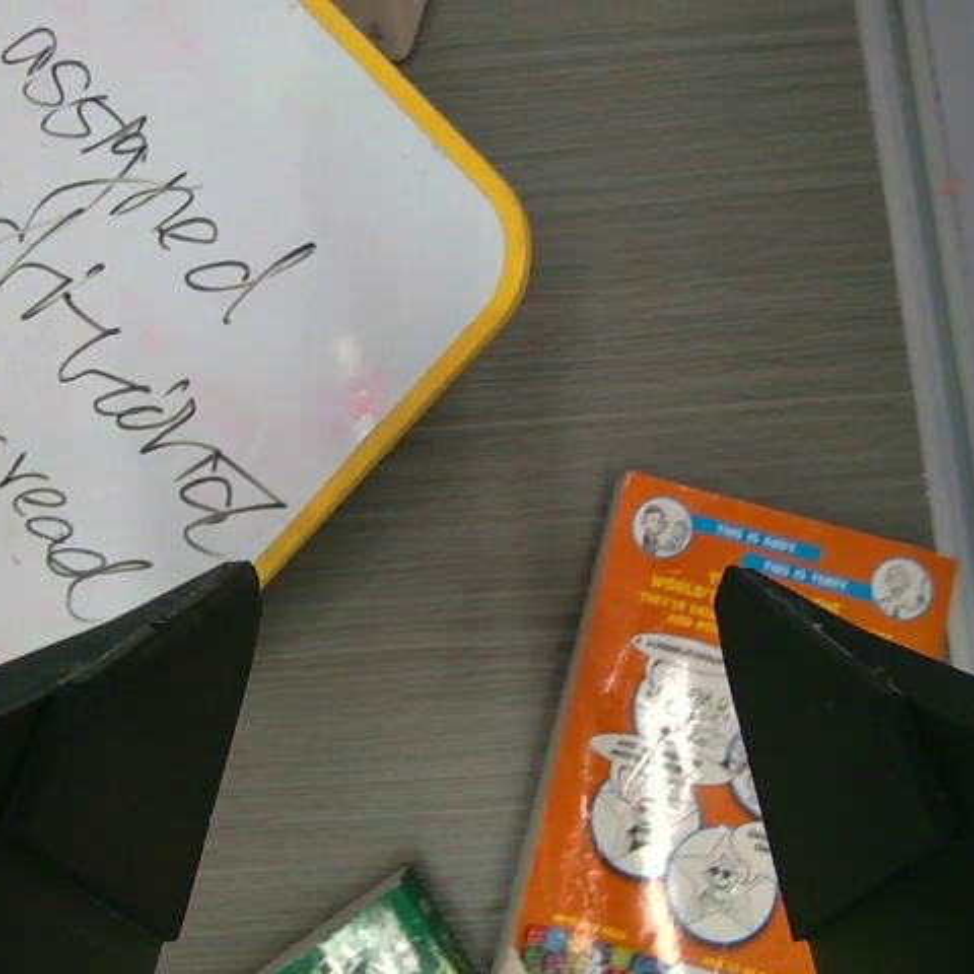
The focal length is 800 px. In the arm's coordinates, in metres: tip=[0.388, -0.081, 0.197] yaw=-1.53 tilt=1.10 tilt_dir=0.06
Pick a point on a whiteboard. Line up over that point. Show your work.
Whiteboard: pixel (177, 254)
Going straight down, the gripper lands at: (505, 631)
Error right in the picture ≈ -0.095 m
Error up in the picture ≈ 0.103 m
Picture right, in the arm's axes = (cos(yaw), sin(yaw)) = (cos(-1.53), sin(-1.53)) = (0.041, -0.999)
Picture up, in the arm's axes = (-sin(yaw), cos(yaw)) = (0.999, 0.041)
Move = error right * picture right + error up * picture up = -0.095 * (0.041, -0.999) + 0.103 * (0.999, 0.041) = (0.099, 0.099) m
Target = tip + move = (0.388, -0.081) + (0.099, 0.099) = (0.487, 0.018) m
Distance to move = sqrt(0.099^2 + 0.099^2) = 0.140 m
Lined up before the move (within 0.02 m)? 0.140 >= 0.02, so no
